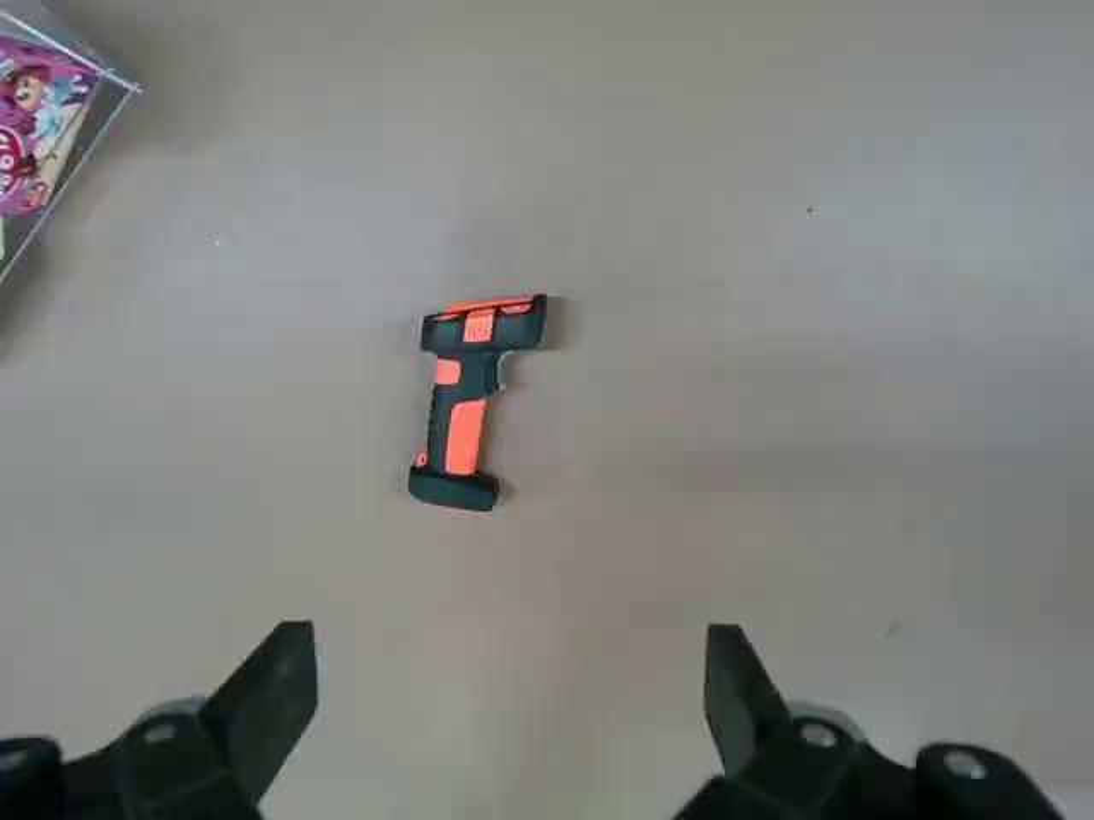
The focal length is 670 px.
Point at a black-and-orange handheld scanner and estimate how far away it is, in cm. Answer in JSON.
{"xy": [469, 398], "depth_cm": 55.7}
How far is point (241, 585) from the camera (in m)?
0.629
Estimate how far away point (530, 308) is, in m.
0.519
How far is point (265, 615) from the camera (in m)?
0.633
